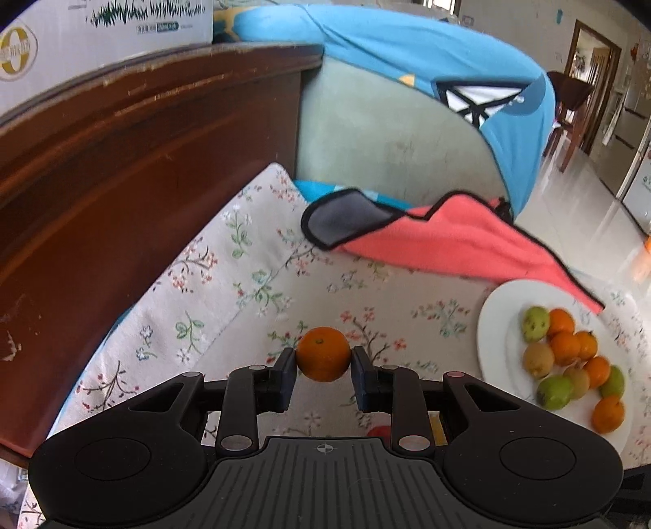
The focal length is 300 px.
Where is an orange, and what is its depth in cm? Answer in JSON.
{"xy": [324, 349], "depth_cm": 13.4}
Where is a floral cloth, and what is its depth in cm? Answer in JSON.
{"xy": [249, 285], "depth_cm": 23.9}
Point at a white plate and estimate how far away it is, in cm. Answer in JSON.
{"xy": [500, 342], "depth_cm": 21.3}
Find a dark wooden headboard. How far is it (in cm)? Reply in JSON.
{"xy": [116, 169], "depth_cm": 13.5}
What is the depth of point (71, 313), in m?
0.13
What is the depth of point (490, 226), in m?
0.28
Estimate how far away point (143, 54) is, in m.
0.14
